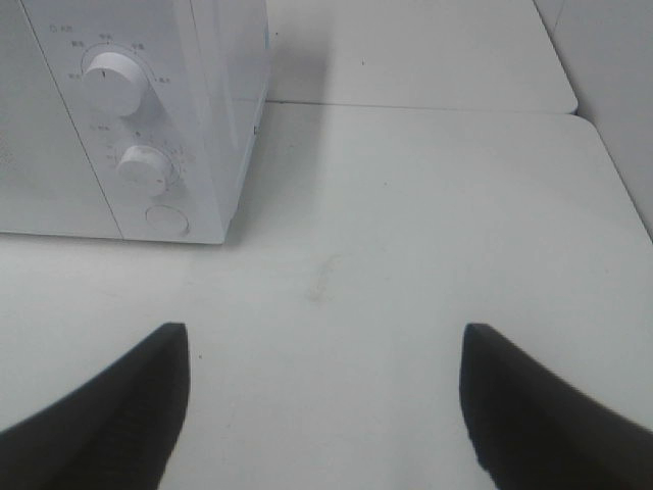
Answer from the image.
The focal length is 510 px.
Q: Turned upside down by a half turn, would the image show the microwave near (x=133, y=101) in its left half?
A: no
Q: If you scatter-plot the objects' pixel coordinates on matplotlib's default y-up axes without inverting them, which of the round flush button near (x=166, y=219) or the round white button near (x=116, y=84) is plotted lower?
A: the round white button
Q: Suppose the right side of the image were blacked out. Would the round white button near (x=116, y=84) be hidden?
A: no
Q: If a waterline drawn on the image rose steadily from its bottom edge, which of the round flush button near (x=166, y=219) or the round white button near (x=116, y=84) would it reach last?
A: the round white button
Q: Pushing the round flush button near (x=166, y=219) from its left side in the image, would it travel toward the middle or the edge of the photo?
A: the middle
